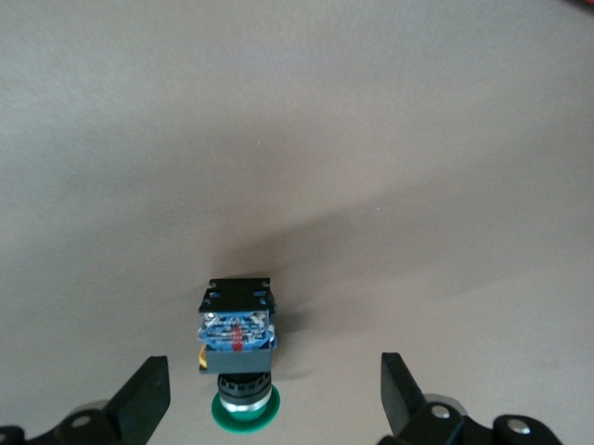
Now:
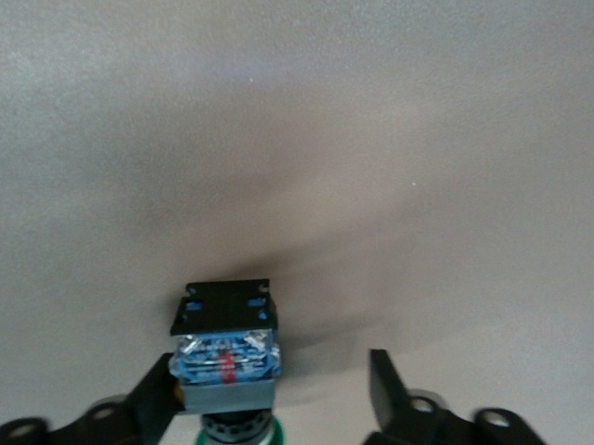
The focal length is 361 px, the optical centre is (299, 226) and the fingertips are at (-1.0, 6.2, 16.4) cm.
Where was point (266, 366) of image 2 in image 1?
[264, 338]
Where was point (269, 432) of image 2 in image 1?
[268, 392]
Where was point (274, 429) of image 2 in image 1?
[271, 391]
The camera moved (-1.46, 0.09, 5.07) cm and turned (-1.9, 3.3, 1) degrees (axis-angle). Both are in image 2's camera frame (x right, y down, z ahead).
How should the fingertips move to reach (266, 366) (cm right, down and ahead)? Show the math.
In image 1: (264, 338)
Lens distortion: small
With the camera's turn undone = (264, 338) rotated by (1.9, -3.3, -1) degrees = (245, 327)
Shift in y = 327 − 366 = -39 px
Pixels from centre = 327 − 226 = 101 px
Depth = (focal length × move down − pixels from centre × move ahead) / shift = (361 × 0.09 − 101 × 5.07) / (-39) = (32.49 − 512.07) / (-39) = -479.58 / (-39) = 12.3 cm
Right of the camera = (x − centre x) × depth / focal length = (266 − 299) × 12.3 / 361 = -1.1 cm
Down from the camera = (y − centre y) × depth / focal length = (366 − 226) × 12.3 / 361 = 4.8 cm
From the fingertips = (right, down, depth) − fingertips = (-1.1, 4.8, 12.3) − (-1.0, 6.2, 16.4) = (-0.1, -1.4, -4.1) cm
Would closing now pinch that exact spot? maybe
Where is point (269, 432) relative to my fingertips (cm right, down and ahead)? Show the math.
In image 1: (268, 392)
Lens distortion: small
With the camera's turn undone = (268, 392) rotated by (1.9, -3.3, -1) degrees = (250, 379)
Shift in y = 379 − 432 = -53 px
Pixels from centre = 379 − 226 = 153 px
Depth = (focal length × move down − pixels from centre × move ahead) / shift = (361 × 0.09 − 153 × 5.07) / (-53) = (32.49 − 775.71) / (-53) = -743.22 / (-53) = 14.0 cm
Right of the camera = (x − centre x) × depth / focal length = (269 − 299) × 14.0 / 361 = -1.2 cm
Down from the camera = (y − centre y) × depth / focal length = (432 − 226) × 14.0 / 361 = 8.0 cm
From the fingertips = (right, down, depth) − fingertips = (-1.2, 8.0, 14.0) − (-1.0, 6.2, 16.4) = (-0.2, 1.8, -2.4) cm
Would closing now pinch that exact spot? maybe
